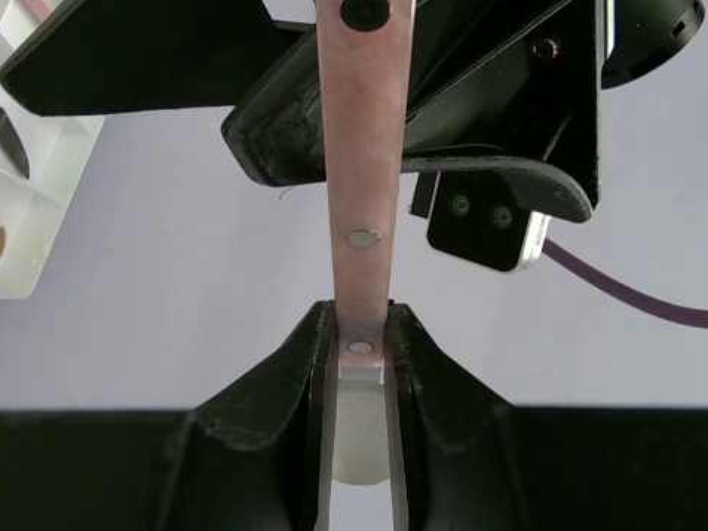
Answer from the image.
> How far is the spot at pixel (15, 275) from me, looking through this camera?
Estimated at 58.3 cm.
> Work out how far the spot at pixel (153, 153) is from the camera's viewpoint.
It's about 65.1 cm away.
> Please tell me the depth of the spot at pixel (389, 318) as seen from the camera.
It's roughly 12.8 cm from the lens.
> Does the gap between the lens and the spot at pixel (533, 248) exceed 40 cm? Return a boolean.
false
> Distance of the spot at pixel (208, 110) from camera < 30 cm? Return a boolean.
false
